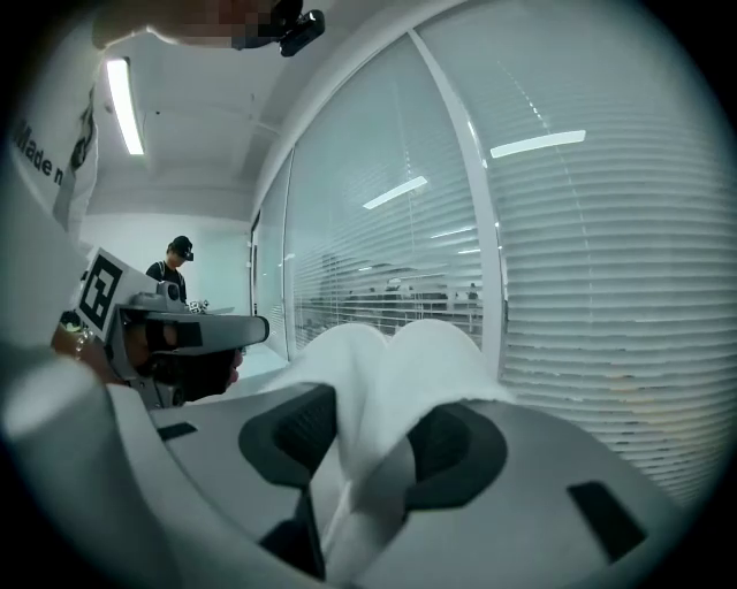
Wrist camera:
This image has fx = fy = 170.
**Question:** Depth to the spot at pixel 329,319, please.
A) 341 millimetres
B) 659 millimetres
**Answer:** B) 659 millimetres

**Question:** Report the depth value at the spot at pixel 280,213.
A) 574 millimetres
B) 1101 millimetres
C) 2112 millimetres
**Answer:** B) 1101 millimetres

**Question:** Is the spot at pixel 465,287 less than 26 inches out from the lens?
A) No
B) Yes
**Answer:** B) Yes

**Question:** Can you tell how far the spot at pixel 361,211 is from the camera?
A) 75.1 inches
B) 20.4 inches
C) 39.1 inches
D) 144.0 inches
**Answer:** B) 20.4 inches

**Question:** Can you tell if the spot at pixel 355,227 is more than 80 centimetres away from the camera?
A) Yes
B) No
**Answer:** B) No

